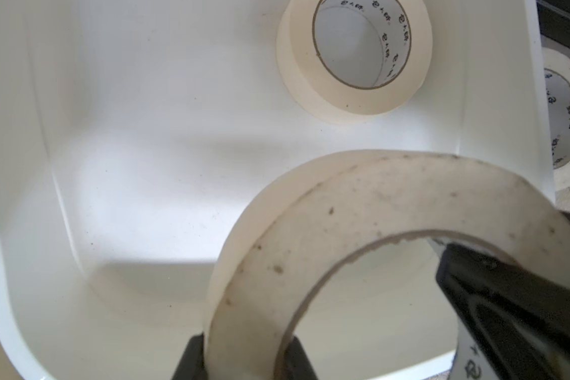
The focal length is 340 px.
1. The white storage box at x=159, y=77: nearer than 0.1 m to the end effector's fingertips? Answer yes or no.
no
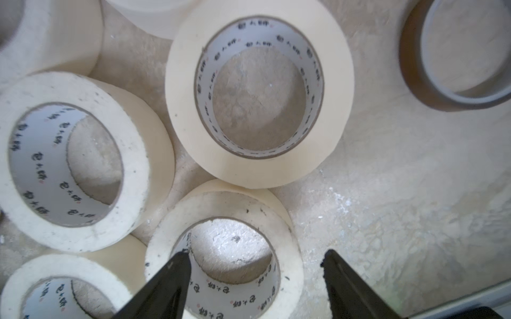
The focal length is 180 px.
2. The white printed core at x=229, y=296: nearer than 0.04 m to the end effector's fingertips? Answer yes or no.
no
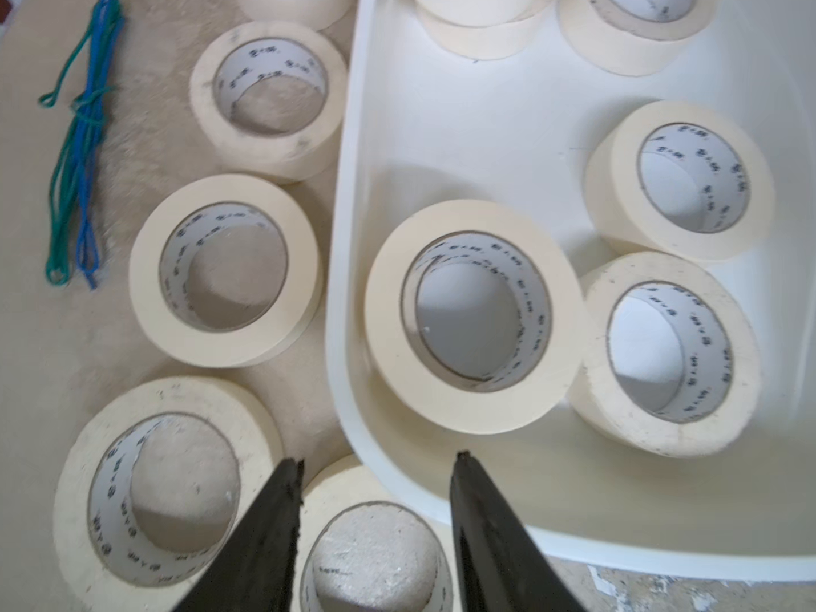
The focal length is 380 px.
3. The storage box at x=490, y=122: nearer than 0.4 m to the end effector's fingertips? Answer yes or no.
yes
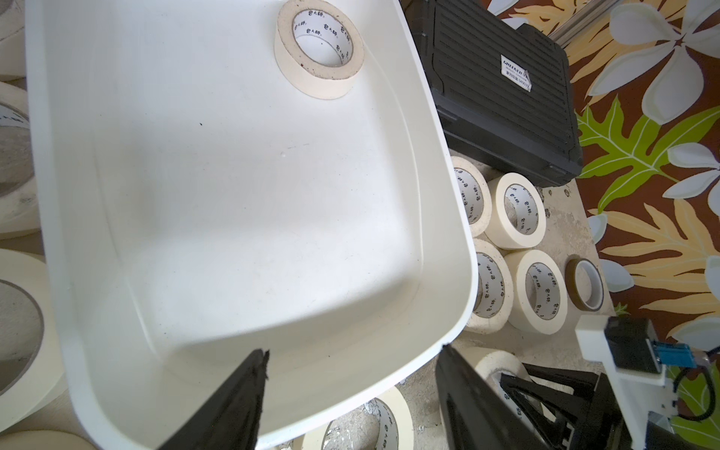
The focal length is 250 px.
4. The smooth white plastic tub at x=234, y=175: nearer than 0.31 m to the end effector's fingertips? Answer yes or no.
yes
